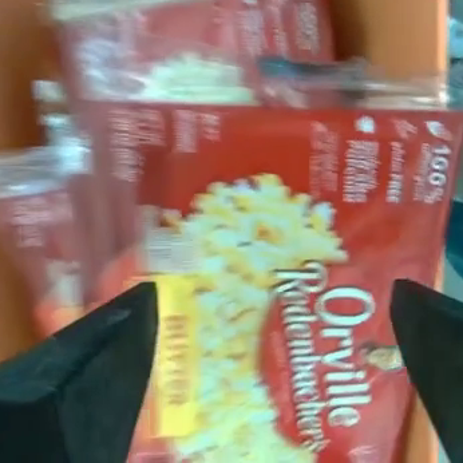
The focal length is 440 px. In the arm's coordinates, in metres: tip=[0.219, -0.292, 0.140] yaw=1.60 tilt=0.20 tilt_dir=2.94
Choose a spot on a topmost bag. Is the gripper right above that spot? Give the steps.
Topmost bag: pixel (274, 236)
Spot straight below the gripper: (266, 272)
Gap right in the image ≈ 0.002 m
Gap up in the image ≈ 0.012 m
Image right, in the arm's axes = (cos(yaw), sin(yaw)) = (cos(1.60), sin(1.60)) = (-0.029, 1.000)
Image up, in the arm's axes = (-sin(yaw), cos(yaw)) = (-1.000, -0.029)
Move = gap right × image right + gap up × image up = 0.002 × (-0.029, 1.000) + 0.012 × (-1.000, -0.029) = (-0.012, 0.002) m
Goal = tip + move = (0.219, -0.292) + (-0.012, 0.002) = (0.207, -0.290) m
Length of the move = √((-0.012)² + 0.002²) = 0.012 m
Lined up (within 0.02 m)? 0.012 < 0.02, so yes
